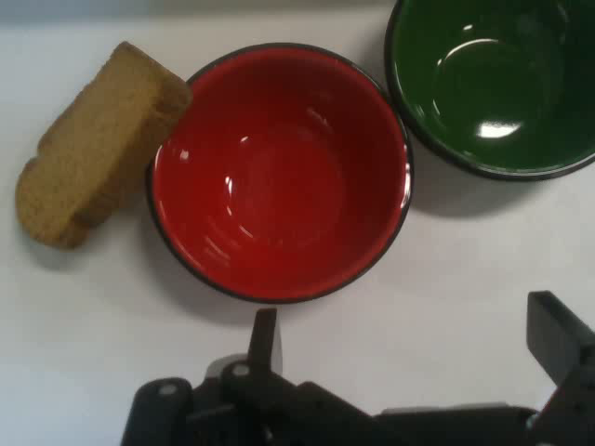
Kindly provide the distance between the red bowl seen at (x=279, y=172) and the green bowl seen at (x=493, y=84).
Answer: around 0.157 m
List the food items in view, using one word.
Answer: Bread
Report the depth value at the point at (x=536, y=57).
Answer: around 0.383 m
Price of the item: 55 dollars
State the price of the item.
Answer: 55 dollars
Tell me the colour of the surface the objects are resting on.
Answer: The surface is white.
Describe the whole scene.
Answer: A red bowl with a dark rim sits on a white surface, with a brown piece of bread leaning against its left side. A green bowl is partly visible at the upper right. Black gripper fingers reach in from the bottom and right edges of the photo.
